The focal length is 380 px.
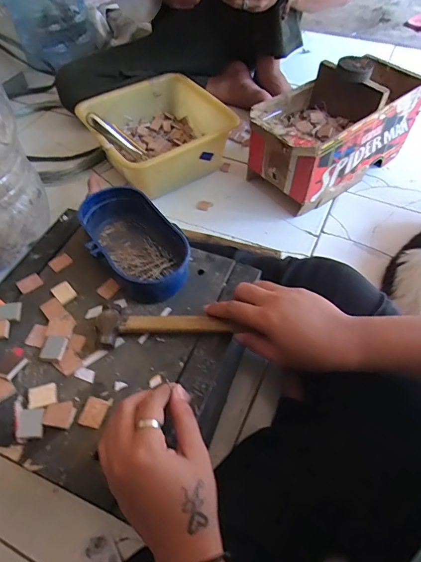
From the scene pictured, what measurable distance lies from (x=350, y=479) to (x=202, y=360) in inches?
10.50

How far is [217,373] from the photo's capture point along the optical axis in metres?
0.37

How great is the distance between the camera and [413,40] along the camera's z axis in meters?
1.62

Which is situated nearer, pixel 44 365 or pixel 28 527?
pixel 44 365

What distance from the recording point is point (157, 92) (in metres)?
0.89

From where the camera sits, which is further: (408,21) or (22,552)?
(408,21)

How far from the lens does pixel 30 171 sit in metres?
0.66

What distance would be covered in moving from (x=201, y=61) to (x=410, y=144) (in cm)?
73.7

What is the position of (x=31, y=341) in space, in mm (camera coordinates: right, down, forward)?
(-183, 62, 385)

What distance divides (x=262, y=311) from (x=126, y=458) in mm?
163

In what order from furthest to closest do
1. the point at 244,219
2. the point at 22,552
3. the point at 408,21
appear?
1. the point at 408,21
2. the point at 244,219
3. the point at 22,552

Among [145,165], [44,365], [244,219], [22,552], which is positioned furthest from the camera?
[244,219]

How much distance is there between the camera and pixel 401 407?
1.491 feet

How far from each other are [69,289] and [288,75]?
1.31 metres

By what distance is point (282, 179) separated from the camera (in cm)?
74.4

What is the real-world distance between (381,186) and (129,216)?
61.2cm

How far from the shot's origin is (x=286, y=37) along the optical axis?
834 mm

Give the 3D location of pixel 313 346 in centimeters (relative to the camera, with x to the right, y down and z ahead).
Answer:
(8.9, 5.7, 32.7)

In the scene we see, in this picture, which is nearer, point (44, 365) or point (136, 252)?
point (44, 365)

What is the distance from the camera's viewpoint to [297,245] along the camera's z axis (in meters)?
0.73

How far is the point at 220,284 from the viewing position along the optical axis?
426 millimetres

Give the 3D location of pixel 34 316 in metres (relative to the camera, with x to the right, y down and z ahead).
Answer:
(-0.188, 0.037, 0.400)
